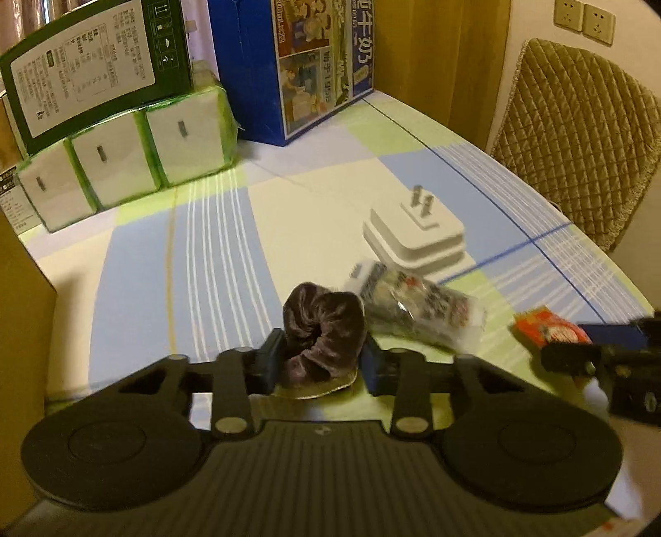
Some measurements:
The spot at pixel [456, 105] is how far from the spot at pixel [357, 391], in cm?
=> 77.6 cm
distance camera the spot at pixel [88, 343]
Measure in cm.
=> 17.3 cm
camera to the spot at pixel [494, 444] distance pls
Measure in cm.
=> 4.8 cm
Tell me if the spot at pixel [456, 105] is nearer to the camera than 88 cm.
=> yes
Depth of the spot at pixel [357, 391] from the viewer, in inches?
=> 6.2 in
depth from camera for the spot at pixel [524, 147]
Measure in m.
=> 0.625 m
